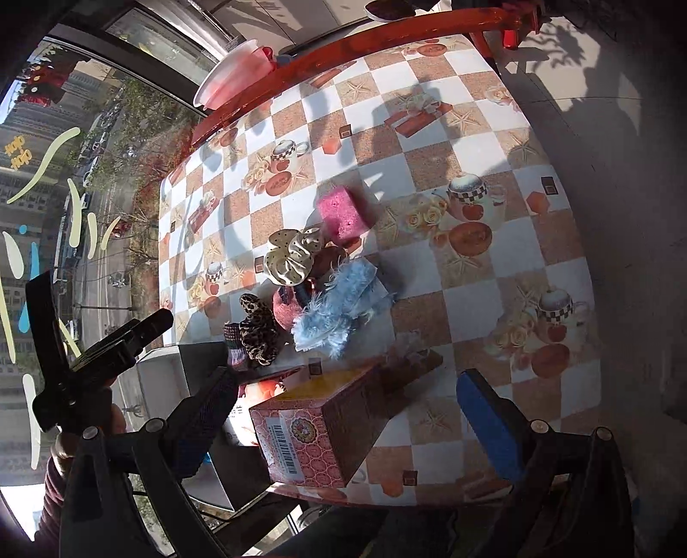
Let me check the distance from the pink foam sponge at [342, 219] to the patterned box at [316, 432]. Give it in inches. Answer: roughly 9.6 in
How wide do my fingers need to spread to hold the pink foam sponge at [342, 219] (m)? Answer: roughly 0.047 m
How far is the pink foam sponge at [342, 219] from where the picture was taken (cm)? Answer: roughly 32.4 cm
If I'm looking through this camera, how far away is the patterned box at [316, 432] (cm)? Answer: roughly 18.0 cm
